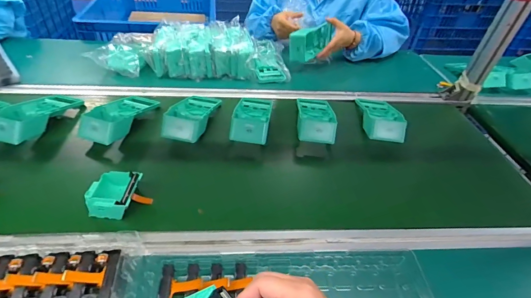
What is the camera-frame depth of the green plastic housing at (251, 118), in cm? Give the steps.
Edge pixels: (254, 98), (247, 143)
True size parallel to the image plane ≈ 10.4 cm
Apparent size = √((254 - 247)² + (143 - 98)²) = 46 px
Focal length ≈ 300 px
Depth = focal length · true size / apparent size = 300 · 10.4 / 46 = 67.8 cm
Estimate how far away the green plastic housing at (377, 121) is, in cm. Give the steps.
Edge pixels: (362, 122), (407, 122)
True size parallel to the image plane ≈ 11.2 cm
Apparent size = 407 - 362 = 45 px
Depth = focal length · true size / apparent size = 300 · 11.2 / 45 = 74.7 cm
